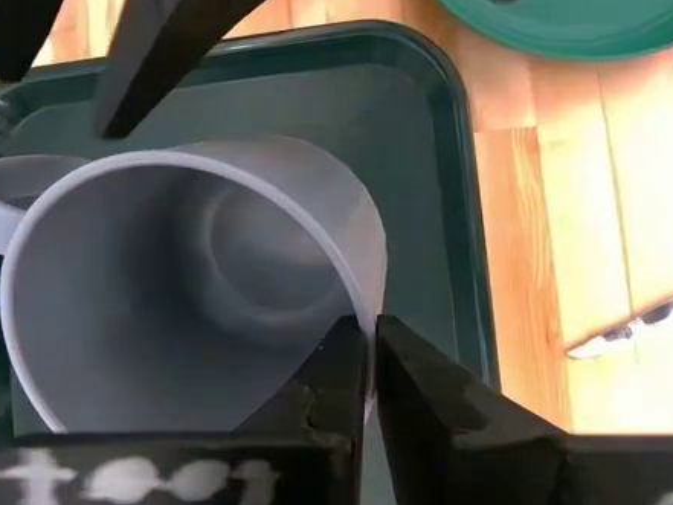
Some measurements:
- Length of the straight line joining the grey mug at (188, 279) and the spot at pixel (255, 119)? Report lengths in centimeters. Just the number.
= 19.9
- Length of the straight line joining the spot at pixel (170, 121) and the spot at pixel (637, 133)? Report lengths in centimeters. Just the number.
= 31.6
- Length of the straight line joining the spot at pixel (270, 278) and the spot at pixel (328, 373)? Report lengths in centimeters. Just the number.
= 10.3
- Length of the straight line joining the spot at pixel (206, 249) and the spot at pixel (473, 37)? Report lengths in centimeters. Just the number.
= 25.7
